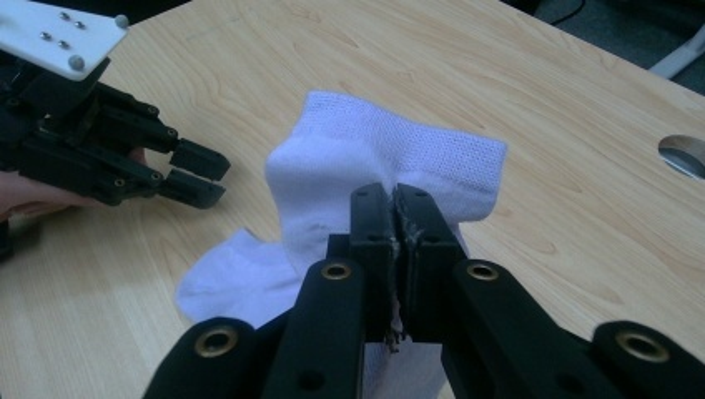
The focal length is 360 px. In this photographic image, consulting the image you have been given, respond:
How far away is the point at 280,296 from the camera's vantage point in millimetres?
253

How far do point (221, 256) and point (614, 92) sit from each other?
399mm

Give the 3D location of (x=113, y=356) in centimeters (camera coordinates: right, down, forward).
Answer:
(-15.8, 10.4, 23.9)

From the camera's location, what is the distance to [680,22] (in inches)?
54.88

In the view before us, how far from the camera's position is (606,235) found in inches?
10.76

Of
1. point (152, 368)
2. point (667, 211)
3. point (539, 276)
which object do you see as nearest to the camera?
point (152, 368)

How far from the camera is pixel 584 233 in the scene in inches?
10.80

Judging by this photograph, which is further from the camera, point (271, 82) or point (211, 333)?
point (271, 82)

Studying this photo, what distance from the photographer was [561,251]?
0.878 ft

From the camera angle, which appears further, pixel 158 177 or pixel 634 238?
pixel 634 238

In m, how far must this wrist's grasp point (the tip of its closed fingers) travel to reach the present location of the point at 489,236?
0.192

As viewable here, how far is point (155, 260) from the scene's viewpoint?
0.276 meters

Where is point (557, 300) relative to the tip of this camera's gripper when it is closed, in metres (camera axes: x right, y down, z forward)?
(0.134, 0.061, 0.136)

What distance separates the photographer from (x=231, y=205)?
30.2cm

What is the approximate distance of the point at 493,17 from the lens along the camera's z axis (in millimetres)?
435

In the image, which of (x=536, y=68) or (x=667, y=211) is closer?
(x=667, y=211)

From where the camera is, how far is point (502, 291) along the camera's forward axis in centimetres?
6.4

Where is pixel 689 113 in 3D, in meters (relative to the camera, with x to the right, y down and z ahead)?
(0.318, -0.081, 0.337)

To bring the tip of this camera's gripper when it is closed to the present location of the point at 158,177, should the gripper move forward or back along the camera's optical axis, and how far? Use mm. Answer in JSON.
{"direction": "forward", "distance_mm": 126}

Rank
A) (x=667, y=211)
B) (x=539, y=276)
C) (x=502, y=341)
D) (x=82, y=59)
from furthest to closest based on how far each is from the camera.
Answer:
(x=667, y=211) → (x=539, y=276) → (x=82, y=59) → (x=502, y=341)

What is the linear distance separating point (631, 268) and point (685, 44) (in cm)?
157.4

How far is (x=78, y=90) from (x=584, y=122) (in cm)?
40.2

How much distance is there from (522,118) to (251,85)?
0.276m

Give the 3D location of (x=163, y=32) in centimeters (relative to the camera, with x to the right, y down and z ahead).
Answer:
(-23.3, -20.9, 44.6)

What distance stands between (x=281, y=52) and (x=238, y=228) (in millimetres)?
231

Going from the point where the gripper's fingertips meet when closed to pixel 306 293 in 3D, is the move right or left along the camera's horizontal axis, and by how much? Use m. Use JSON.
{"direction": "left", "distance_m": 0.017}
